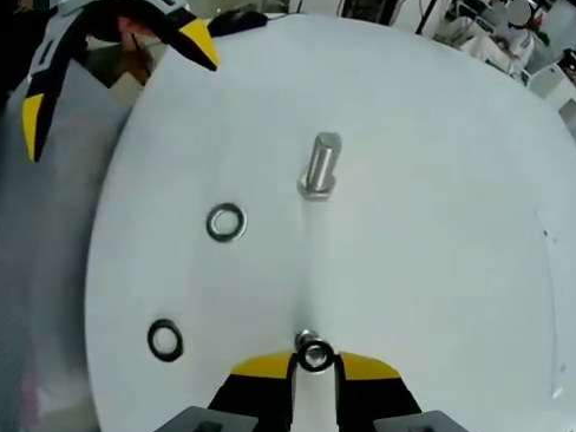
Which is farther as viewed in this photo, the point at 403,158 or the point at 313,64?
the point at 313,64

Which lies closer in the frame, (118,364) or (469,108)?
(118,364)

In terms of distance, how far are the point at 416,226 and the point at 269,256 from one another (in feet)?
0.46

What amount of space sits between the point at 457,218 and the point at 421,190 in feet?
0.17

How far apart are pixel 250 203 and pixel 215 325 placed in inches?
4.20

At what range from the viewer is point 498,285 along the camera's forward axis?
0.20 meters

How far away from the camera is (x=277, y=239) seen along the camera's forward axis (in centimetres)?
20.7

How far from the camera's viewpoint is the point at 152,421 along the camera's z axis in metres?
0.14

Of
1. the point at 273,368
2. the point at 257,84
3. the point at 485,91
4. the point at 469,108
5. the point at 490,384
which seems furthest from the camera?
the point at 485,91

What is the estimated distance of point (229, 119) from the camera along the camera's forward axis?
0.26m

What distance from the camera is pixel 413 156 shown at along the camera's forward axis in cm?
25.1

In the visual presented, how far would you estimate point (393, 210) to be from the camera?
0.22 m

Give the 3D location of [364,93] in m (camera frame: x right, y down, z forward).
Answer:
(0.095, -0.161, 0.289)

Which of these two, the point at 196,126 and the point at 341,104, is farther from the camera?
the point at 341,104

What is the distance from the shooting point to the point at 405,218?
0.22 meters

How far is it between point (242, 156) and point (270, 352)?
0.18m

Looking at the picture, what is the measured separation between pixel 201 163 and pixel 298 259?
0.438 feet

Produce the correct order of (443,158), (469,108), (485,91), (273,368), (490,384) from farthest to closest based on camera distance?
(485,91), (469,108), (443,158), (490,384), (273,368)

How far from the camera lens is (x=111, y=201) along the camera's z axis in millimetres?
219

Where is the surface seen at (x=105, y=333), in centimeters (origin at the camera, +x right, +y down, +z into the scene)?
(-17.2, 10.0, 16.7)

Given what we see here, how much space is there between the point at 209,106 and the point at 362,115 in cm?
18.0

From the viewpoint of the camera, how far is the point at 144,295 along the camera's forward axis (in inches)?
7.23

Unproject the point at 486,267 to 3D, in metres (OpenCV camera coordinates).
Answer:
(0.212, 0.049, 0.203)
